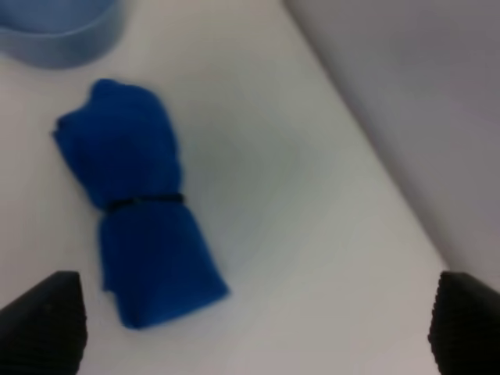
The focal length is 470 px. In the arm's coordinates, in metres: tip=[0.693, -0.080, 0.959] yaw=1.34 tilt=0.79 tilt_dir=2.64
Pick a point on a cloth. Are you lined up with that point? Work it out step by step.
Cloth: pixel (137, 242)
Going straight down, the gripper lands at: (173, 346)
Gap right in the picture ≈ -0.030 m
Gap up in the picture ≈ 0.056 m
Picture right, in the arm's axes = (cos(yaw), sin(yaw)) = (cos(1.34), sin(1.34)) = (0.229, 0.973)
Picture up, in the arm's axes = (-sin(yaw), cos(yaw)) = (-0.973, 0.229)
Move = gap right × picture right + gap up × picture up = -0.030 × (0.229, 0.973) + 0.056 × (-0.973, 0.229) = (-0.061, -0.016) m
Target = tip + move = (0.693, -0.080) + (-0.061, -0.016) = (0.632, -0.096) m
Length of the move = √((-0.061)² + (-0.016)²) = 0.063 m
Lined up (within 0.02 m)? 0.063 ≥ 0.02, so no
